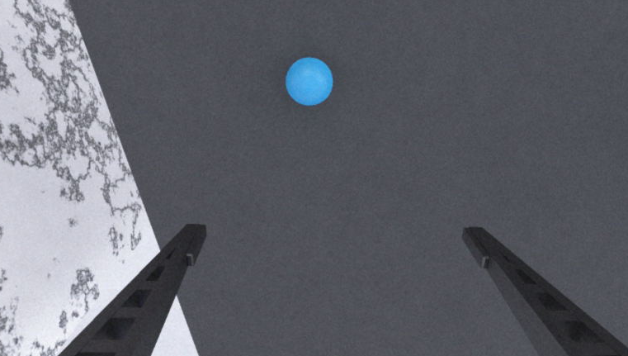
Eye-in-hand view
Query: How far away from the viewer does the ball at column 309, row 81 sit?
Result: Roughly 33.5 centimeters from the viewpoint.
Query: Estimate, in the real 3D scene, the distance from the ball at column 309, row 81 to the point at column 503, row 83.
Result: roughly 17.4 centimeters
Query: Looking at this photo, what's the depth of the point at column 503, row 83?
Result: 37.3 centimeters or so.
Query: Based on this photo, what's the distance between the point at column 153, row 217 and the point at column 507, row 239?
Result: They're about 35.7 centimeters apart.
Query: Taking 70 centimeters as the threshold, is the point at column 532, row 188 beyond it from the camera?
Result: no
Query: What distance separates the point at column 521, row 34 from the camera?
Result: 35.7 centimeters or so.
